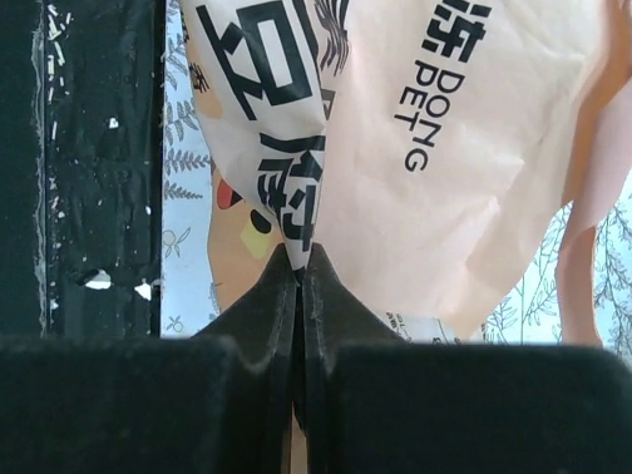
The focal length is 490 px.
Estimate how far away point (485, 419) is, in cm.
3.2
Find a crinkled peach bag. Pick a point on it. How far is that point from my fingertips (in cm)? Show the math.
Where the fingertips would meet: at (301, 254), depth ≈ 14.9 cm
Crinkled peach bag: at (401, 48), depth ≈ 12.9 cm
Forward = object depth - fingertip depth = 12.9 - 14.9 = -2.0 cm
Right of the fingertips ≈ 2.6 cm
Down from the fingertips ≈ -5.7 cm
Straight-line distance = √(forward² + right² + down²) = √((-2.0)² + 2.6² + (-5.7)²) = 6.6 cm
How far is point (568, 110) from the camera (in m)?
0.127
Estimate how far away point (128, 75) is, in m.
0.272
